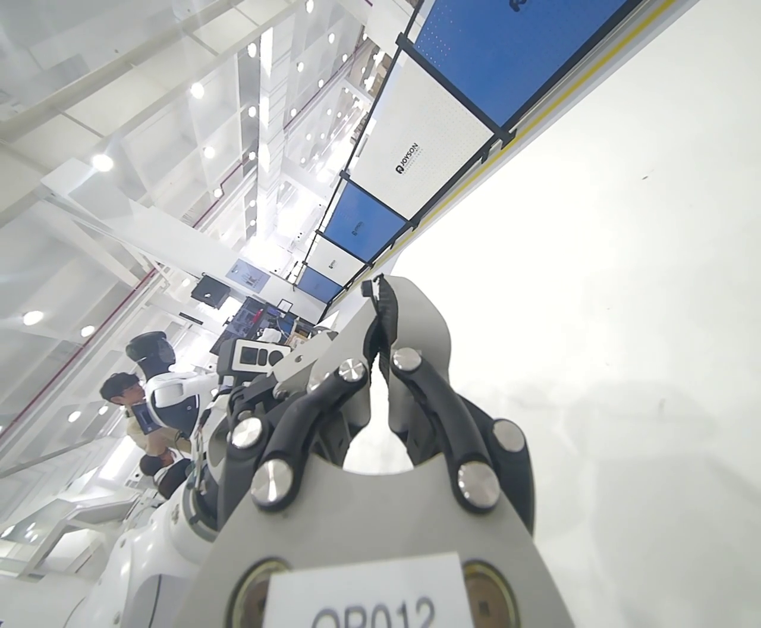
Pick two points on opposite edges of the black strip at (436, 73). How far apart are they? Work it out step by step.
Real span ≈ 108.4 cm
Edge pixels: (397, 39), (507, 136)
Apparent span = √((507 - 397)² + (136 - 39)²) = 147 px
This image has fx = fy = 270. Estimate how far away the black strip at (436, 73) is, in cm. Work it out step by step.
Distance from the camera = focal length × real span / apparent span = 270 × 108.4 / 147 = 199.1 cm
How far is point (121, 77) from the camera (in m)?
4.24
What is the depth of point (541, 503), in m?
0.15
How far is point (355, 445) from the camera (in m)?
0.39
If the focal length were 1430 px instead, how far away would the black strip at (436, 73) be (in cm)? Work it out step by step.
Distance from the camera = focal length × real span / apparent span = 1430 × 108.4 / 147 = 1054.5 cm
